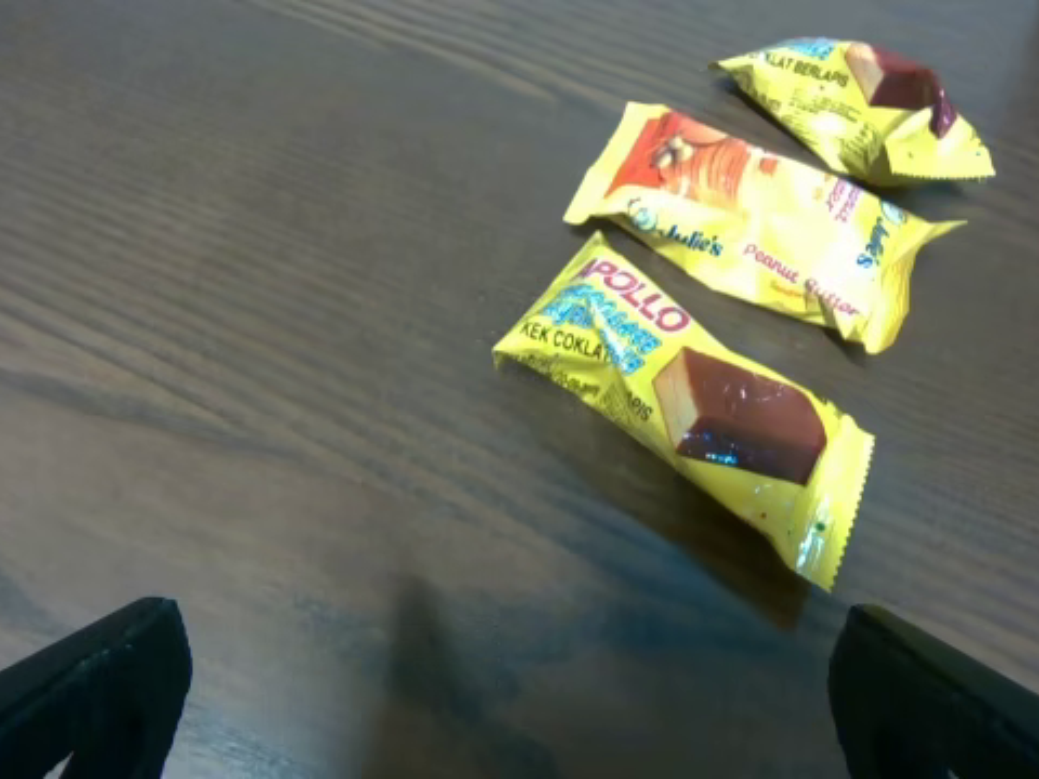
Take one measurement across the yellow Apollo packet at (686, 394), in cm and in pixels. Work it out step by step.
Real size: about 10.4 cm
Endpoints: (545, 294), (856, 514)
Apparent size = sqrt((856 - 545)^2 + (514 - 294)^2) = 381 px
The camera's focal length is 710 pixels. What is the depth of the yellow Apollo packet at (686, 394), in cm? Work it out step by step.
Depth = focal length * real size / apparent size = 710 * 10.4 / 381 = 19.4 cm
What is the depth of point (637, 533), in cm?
19.4
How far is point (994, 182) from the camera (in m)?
0.28
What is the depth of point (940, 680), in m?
0.07
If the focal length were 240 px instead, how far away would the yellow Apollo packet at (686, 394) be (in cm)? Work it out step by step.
Depth = focal length * real size / apparent size = 240 * 10.4 / 381 = 6.6 cm
